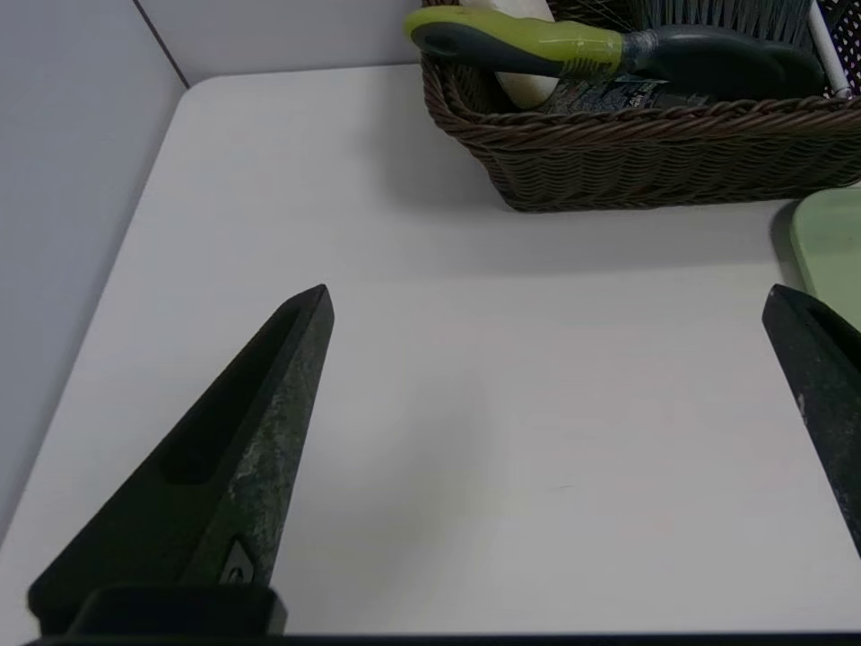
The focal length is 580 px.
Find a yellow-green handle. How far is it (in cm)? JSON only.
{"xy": [468, 34], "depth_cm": 28.4}
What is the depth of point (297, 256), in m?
0.370
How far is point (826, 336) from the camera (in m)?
0.102
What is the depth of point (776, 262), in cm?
34.3
